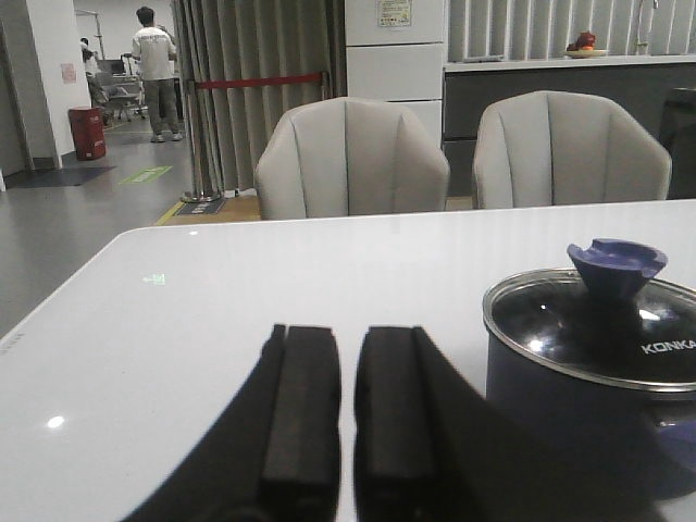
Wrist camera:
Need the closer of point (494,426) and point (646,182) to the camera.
point (494,426)
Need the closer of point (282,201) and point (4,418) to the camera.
point (4,418)
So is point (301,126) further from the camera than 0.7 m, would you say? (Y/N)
Y
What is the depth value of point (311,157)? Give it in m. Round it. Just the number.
1.4
